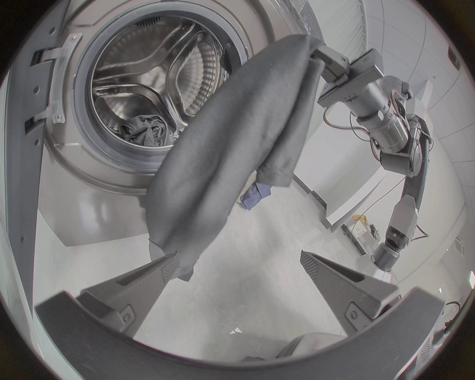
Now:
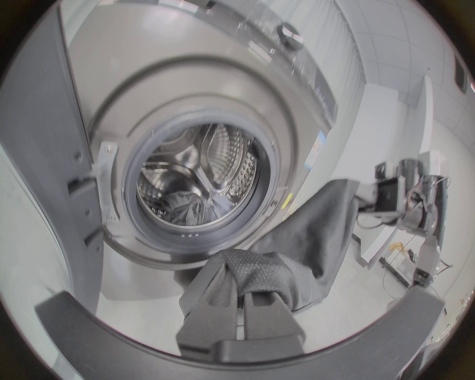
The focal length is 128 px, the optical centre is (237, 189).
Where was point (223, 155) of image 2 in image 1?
[195, 83]
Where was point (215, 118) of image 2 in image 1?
[185, 8]
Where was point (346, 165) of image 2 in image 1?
[325, 132]
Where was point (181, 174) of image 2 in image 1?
[146, 99]
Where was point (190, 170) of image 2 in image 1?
[156, 94]
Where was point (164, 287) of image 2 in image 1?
[121, 222]
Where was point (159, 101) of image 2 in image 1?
out of view
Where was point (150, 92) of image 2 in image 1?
out of view
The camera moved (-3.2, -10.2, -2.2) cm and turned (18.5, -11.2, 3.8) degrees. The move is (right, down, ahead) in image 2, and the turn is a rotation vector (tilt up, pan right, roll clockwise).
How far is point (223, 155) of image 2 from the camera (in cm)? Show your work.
Same point in image 1: (195, 83)
Lens distortion: too large to triangulate
Depth by eye ≈ 54.4 cm
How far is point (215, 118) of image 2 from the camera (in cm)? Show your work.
Same point in image 1: (185, 8)
Lens distortion: too large to triangulate
Depth by eye ≈ 16.8 cm
